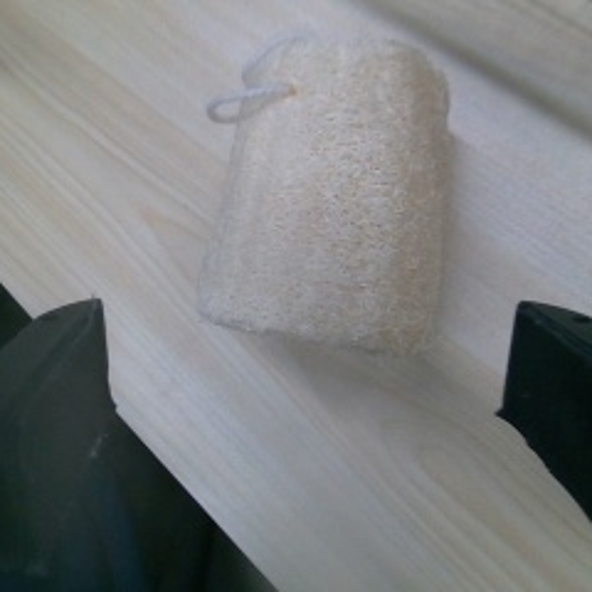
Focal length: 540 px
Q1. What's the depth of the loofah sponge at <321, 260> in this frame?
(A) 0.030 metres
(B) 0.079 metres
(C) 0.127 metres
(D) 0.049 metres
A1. C

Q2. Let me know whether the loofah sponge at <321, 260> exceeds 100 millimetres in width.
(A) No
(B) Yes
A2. A

